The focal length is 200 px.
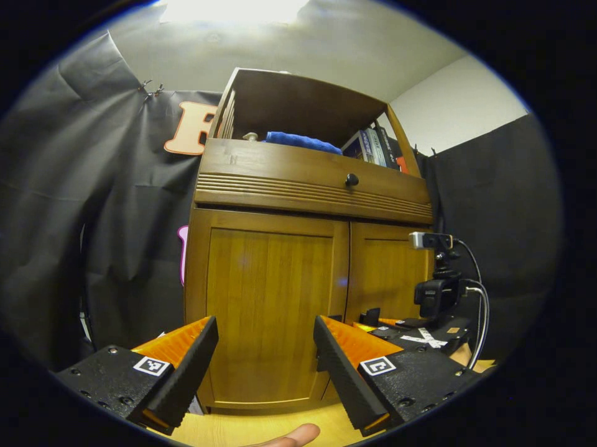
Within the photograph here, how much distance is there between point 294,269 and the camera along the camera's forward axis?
303 mm

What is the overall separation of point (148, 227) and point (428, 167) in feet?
5.30

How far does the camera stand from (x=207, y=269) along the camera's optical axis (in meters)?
0.26

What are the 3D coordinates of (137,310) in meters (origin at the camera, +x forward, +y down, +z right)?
(0.451, 0.346, -0.539)

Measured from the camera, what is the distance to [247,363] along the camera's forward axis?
0.804 ft

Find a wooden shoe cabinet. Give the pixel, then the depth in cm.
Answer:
(299,204), 32.3 cm

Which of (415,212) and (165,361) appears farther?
(415,212)

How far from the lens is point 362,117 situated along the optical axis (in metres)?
0.65

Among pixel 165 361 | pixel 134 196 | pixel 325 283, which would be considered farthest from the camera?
pixel 134 196

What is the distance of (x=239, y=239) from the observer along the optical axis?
0.28 metres

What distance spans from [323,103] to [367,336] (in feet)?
2.49

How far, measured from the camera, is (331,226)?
13.32 inches

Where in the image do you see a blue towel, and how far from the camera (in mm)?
(301, 142), 388 mm

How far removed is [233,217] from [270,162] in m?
0.13

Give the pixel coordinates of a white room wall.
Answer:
(454, 106)

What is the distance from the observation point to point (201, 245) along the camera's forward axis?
10.29 inches

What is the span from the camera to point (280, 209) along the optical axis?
1.036ft

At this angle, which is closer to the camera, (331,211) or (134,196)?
(331,211)

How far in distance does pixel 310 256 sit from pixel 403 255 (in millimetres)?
223

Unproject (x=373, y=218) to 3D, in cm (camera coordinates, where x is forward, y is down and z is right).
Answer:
(37.8, -1.1, 15.0)
